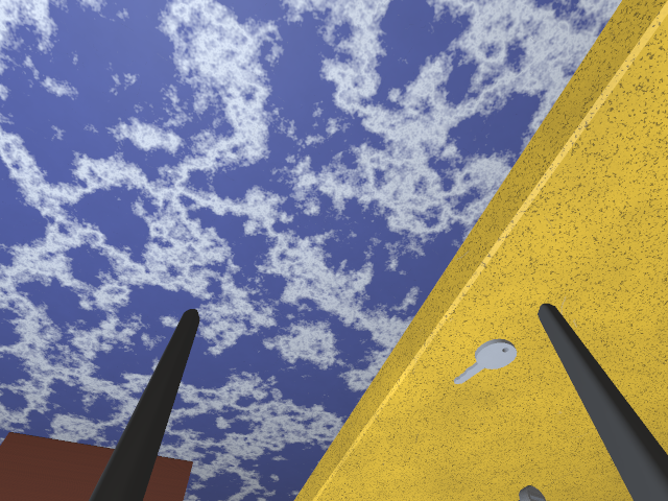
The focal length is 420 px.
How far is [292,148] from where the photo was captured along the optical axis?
922 millimetres

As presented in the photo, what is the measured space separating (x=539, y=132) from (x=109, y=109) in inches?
35.43

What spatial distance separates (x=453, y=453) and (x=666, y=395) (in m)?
0.154

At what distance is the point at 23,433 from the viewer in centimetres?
155.3

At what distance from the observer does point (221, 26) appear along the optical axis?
78.1 cm

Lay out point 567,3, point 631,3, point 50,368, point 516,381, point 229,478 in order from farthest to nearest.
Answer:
point 229,478 > point 50,368 > point 567,3 > point 516,381 > point 631,3

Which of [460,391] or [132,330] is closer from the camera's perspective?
[460,391]

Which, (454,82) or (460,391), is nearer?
(460,391)

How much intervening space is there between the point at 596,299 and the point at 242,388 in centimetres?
133.8

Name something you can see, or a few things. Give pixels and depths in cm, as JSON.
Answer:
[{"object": "key", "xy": [490, 358], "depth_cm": 26.0}]

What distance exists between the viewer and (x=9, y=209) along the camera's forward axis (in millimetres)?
1000

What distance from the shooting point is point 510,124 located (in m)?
0.897

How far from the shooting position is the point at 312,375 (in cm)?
137.8

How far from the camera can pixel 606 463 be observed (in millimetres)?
343

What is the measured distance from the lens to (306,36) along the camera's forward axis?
31.17 inches

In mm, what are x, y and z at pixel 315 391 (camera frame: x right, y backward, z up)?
(-62, -1430, -482)

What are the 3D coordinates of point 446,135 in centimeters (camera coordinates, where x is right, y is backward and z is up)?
(24.3, -90.8, 25.0)

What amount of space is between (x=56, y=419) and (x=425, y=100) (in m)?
1.622
